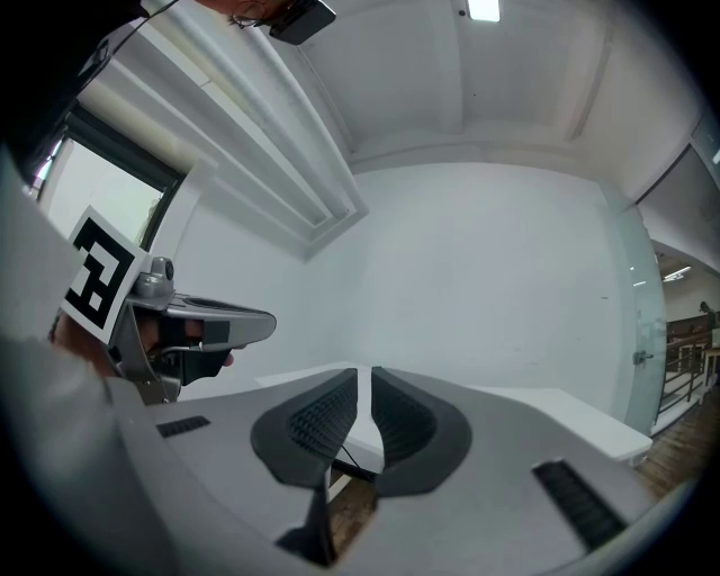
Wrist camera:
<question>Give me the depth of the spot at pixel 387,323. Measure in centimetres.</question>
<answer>Depth: 100.6 centimetres.</answer>
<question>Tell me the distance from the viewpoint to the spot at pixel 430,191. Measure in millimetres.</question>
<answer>It's about 1114 millimetres away.</answer>
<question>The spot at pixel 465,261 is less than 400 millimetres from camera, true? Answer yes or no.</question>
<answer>No.</answer>
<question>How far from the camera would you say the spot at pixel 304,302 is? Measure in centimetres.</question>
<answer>It's roughly 127.2 centimetres from the lens.</answer>
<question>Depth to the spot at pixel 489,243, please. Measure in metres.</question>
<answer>Approximately 0.878 metres.</answer>
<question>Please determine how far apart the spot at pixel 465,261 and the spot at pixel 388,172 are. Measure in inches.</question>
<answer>Just about 39.3 inches.</answer>
